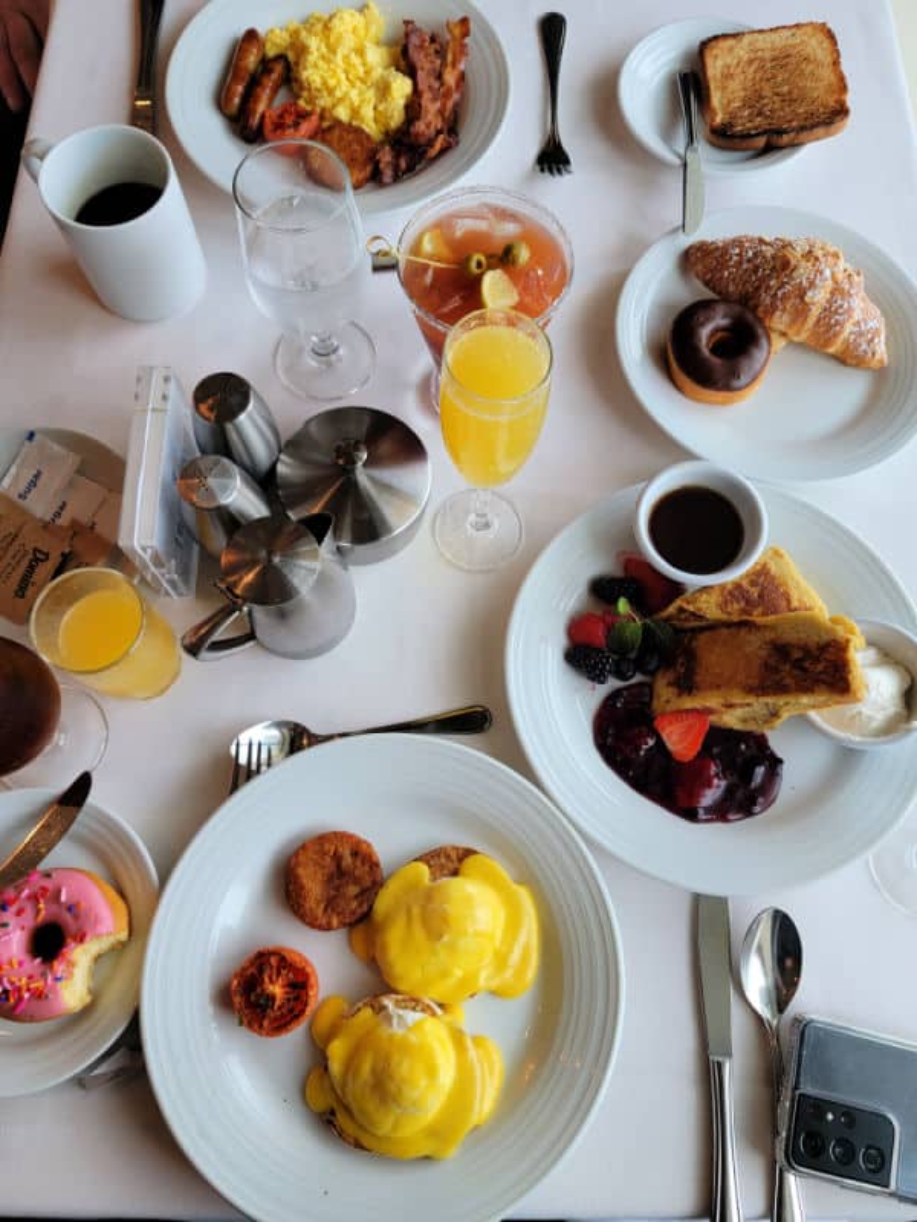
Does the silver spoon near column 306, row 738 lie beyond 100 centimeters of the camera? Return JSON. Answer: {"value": false}
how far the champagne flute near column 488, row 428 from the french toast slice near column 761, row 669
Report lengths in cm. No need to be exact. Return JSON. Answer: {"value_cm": 20}
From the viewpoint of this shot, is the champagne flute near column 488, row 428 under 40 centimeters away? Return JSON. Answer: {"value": false}
